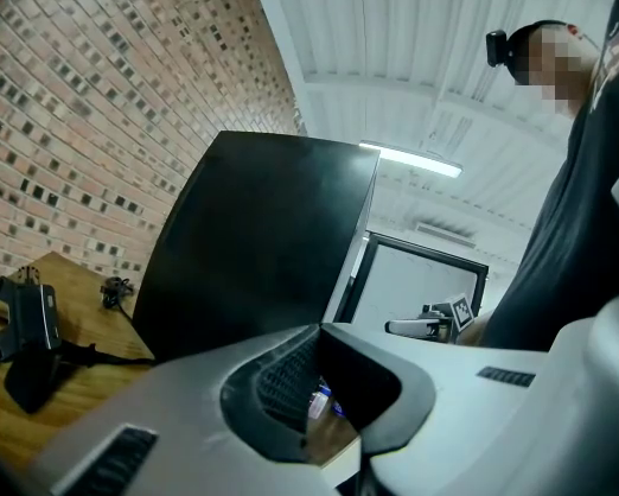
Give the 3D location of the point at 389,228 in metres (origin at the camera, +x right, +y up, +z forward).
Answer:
(1.750, 0.415, 3.680)

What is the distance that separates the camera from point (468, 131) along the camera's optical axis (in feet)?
4.130

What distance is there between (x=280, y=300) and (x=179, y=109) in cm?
108.4

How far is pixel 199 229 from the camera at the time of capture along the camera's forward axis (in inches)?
10.63

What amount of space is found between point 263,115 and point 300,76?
736 millimetres

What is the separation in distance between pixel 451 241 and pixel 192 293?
436.5cm

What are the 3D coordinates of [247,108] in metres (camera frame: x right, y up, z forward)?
(-0.461, 1.000, 1.044)

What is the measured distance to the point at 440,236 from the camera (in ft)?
10.729

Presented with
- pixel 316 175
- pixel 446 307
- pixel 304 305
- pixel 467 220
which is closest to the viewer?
pixel 304 305

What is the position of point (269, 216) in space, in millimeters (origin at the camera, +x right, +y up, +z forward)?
(-57, 44, 248)

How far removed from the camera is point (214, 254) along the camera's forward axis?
25.2 centimetres

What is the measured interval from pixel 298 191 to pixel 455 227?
4013 mm

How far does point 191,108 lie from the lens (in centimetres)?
70.3

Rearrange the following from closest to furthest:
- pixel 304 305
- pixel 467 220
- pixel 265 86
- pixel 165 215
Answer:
1. pixel 304 305
2. pixel 165 215
3. pixel 265 86
4. pixel 467 220

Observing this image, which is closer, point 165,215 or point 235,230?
point 235,230

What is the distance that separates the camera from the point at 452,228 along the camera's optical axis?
3.047m

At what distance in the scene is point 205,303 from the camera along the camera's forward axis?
0.237 meters

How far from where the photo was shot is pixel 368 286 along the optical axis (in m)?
0.596

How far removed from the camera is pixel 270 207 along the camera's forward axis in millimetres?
251

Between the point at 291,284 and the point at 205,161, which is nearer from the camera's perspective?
the point at 291,284

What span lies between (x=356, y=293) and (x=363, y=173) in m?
0.433

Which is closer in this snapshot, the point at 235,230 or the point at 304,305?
the point at 304,305

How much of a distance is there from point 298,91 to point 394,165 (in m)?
1.697
